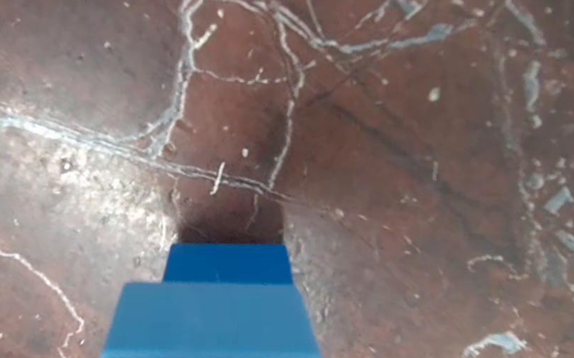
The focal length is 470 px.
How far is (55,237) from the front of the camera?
0.13m

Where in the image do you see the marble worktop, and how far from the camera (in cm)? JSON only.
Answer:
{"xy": [68, 183], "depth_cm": 12.4}

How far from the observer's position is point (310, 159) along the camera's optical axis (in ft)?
0.42

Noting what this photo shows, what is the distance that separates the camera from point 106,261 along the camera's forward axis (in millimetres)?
134

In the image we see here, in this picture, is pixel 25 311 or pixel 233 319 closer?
pixel 233 319

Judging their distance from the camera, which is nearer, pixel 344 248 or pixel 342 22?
pixel 342 22

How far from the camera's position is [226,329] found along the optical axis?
0.07 meters

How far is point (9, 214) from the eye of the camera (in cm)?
12.6

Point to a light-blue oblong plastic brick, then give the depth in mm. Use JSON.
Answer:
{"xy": [210, 320], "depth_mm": 75}

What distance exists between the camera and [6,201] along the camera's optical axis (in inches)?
4.89

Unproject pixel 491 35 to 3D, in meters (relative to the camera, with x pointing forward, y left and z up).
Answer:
(0.123, -0.048, 0.033)

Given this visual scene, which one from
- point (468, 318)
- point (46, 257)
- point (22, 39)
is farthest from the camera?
point (468, 318)

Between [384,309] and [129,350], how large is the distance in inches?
3.77

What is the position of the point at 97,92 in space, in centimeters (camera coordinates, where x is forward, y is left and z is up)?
(11.7, 5.0, 2.1)

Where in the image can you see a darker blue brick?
(227, 261)

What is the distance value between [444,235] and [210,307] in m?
0.08

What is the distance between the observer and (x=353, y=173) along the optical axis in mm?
132

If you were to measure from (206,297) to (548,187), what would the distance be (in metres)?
0.10

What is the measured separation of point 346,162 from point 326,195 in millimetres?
10

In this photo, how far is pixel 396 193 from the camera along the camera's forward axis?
135 mm
